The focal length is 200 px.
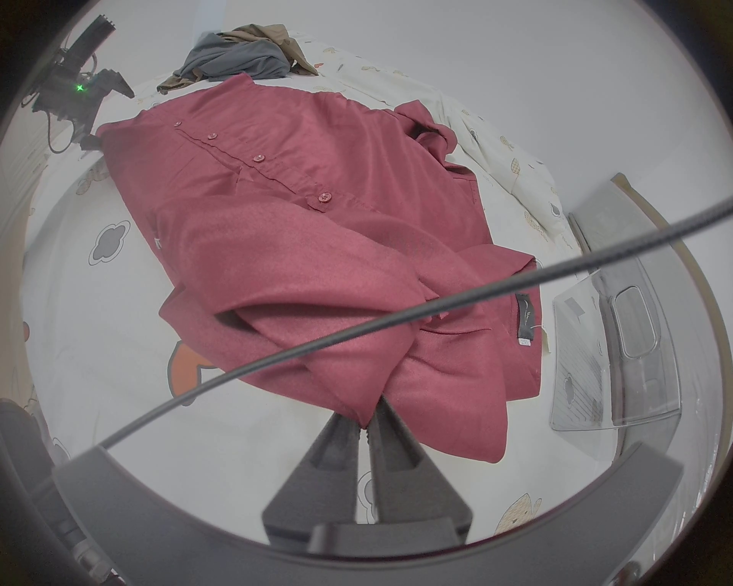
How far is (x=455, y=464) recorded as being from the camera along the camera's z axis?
103 mm

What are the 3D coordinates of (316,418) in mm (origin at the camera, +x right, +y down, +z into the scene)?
(-27, 67, 94)

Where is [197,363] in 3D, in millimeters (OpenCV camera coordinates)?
(-92, 38, 85)

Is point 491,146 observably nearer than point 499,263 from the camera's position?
No

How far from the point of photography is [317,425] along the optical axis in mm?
93

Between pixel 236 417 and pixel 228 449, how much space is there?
0.060 ft

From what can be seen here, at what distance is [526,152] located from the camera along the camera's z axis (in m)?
0.64

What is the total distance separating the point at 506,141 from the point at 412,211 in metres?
0.94

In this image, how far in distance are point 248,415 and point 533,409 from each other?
244 millimetres

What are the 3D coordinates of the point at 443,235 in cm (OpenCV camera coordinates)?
(7.5, -5.6, 18.1)

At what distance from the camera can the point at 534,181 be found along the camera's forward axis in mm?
354

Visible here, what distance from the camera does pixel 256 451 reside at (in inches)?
3.00

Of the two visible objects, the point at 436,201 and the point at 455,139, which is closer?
the point at 436,201

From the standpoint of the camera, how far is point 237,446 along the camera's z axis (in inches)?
2.92

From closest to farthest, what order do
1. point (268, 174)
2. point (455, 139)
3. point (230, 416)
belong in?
point (230, 416) → point (268, 174) → point (455, 139)

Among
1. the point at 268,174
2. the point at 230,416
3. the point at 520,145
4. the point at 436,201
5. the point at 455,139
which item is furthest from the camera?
the point at 520,145

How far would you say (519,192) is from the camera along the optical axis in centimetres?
36.8

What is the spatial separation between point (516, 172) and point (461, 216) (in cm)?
35.8

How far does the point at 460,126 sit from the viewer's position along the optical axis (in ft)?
1.26

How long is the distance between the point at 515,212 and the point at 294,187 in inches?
16.82

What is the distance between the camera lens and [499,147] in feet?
1.19

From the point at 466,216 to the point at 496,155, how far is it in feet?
1.18
